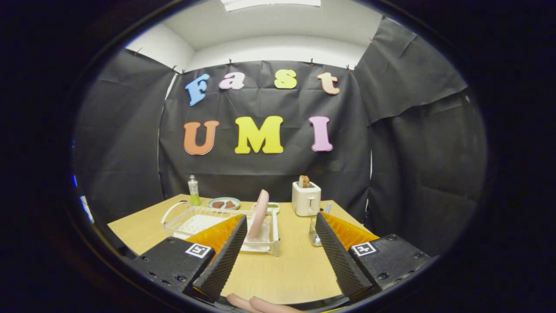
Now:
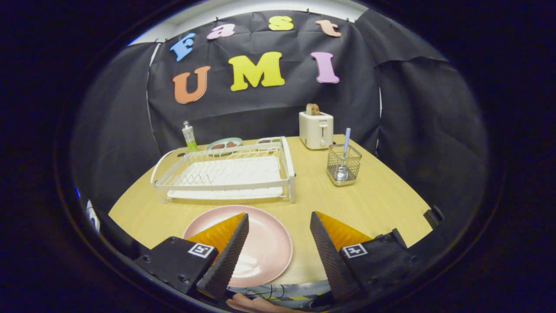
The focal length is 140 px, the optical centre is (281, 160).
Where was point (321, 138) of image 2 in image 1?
[308, 208]
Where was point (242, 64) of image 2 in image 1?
[247, 126]
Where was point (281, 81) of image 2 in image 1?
[280, 149]
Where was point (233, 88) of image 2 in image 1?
[236, 150]
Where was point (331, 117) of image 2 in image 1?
[319, 189]
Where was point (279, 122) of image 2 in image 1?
[274, 188]
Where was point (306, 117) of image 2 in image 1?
[297, 189]
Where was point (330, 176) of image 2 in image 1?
[310, 239]
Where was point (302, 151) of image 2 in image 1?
[292, 216]
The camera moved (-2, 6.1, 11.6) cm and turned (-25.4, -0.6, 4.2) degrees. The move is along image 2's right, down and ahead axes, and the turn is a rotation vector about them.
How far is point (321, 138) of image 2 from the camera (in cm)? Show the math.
Match in image 1: (308, 208)
Lens distortion: too large to triangulate
Estimated depth: about 59.0 cm
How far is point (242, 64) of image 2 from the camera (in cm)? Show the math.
Match in image 1: (247, 126)
Lens distortion: too large to triangulate
Estimated depth: about 66.5 cm
